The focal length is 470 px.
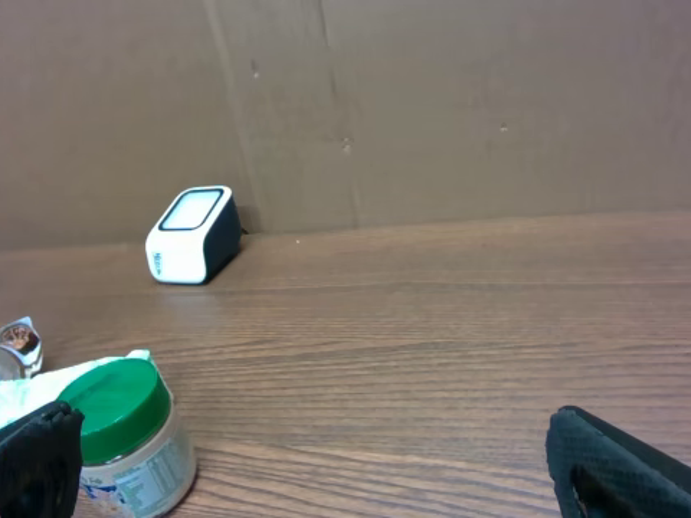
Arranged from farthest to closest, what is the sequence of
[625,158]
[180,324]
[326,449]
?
[625,158], [180,324], [326,449]

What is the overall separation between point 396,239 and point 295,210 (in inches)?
6.23

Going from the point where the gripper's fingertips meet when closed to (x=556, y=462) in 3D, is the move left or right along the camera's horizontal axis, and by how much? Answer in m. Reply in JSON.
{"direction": "right", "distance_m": 0.046}

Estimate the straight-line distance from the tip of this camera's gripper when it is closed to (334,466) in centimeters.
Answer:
23.3

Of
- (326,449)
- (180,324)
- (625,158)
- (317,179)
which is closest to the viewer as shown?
(326,449)

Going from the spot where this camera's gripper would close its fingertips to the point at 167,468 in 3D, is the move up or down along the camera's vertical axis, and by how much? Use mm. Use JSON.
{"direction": "down", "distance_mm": 93}

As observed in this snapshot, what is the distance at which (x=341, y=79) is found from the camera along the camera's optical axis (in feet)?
1.848

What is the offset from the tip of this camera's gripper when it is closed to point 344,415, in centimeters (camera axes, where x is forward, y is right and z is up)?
(25.0, 0.3, -8.1)

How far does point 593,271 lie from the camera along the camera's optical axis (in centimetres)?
46.2

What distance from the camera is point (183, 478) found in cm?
29.2

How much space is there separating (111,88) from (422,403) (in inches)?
23.74

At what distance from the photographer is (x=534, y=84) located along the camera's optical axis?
51.8 centimetres

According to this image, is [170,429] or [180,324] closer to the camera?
[170,429]

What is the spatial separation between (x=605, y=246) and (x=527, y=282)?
0.357 ft

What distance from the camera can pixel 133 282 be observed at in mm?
614

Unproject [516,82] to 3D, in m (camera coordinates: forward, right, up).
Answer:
(0.523, 0.188, 0.195)

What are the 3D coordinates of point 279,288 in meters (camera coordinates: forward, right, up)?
(0.535, -0.076, -0.034)

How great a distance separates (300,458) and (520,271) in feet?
0.967

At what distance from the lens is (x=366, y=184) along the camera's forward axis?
62.2 centimetres

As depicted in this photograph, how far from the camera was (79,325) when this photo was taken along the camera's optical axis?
0.531 metres

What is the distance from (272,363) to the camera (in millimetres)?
413

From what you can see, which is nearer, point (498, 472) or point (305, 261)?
point (498, 472)

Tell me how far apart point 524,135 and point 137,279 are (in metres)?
0.523

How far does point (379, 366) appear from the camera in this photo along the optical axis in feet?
1.269

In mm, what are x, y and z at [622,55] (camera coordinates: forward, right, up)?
(488, 284, 209)

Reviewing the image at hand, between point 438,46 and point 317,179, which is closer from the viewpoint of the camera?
point 438,46

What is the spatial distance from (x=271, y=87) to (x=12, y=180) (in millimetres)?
533
